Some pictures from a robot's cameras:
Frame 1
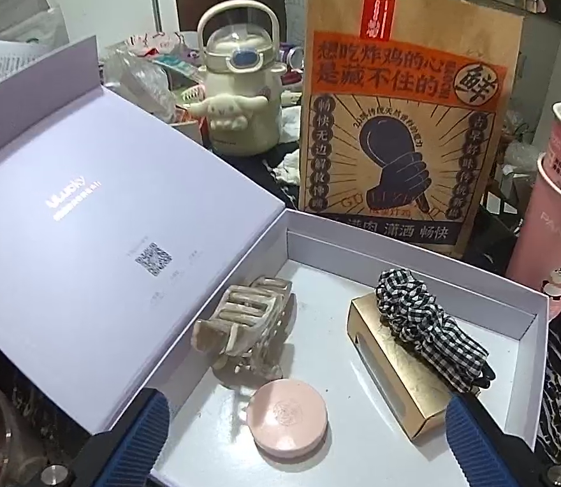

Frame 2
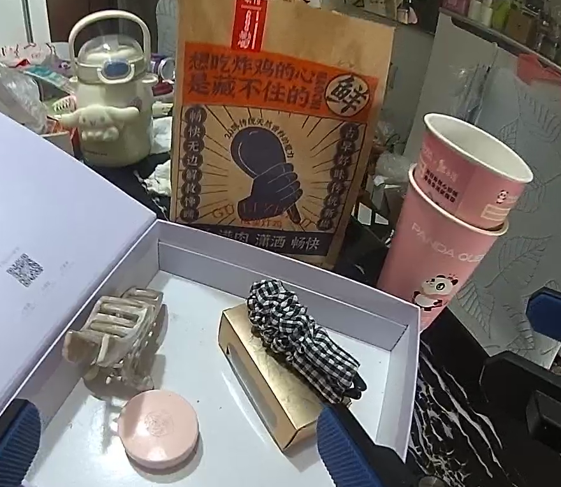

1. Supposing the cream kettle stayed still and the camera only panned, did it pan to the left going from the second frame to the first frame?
yes
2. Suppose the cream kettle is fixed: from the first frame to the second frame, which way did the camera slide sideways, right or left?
right
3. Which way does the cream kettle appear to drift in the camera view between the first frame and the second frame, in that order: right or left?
left
